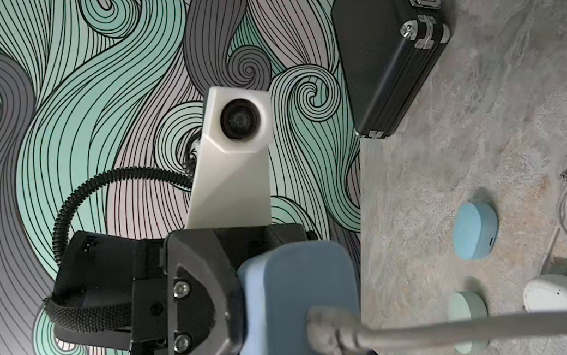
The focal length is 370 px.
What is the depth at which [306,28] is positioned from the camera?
77.4 cm

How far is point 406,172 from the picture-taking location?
1.803 ft

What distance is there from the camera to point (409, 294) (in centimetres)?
53.0

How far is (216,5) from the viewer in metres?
0.740

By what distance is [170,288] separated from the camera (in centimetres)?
17.2

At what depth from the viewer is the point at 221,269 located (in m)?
0.129

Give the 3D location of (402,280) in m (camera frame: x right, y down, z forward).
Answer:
(0.183, 0.146, 0.553)

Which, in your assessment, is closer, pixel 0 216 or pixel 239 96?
pixel 239 96

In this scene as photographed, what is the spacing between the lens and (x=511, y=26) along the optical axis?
0.349 meters

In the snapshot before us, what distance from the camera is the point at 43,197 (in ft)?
2.271

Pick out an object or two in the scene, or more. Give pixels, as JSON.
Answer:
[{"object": "white cable", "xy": [509, 329]}]

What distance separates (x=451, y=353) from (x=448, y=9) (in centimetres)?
39.5

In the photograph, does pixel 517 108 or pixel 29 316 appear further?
pixel 29 316

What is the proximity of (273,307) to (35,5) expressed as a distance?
2.633ft

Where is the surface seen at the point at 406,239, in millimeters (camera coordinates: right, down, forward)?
(187, 86, 543)

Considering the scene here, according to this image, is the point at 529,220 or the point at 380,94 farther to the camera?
the point at 380,94

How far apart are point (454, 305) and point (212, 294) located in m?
0.358

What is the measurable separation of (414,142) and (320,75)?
31.6 centimetres
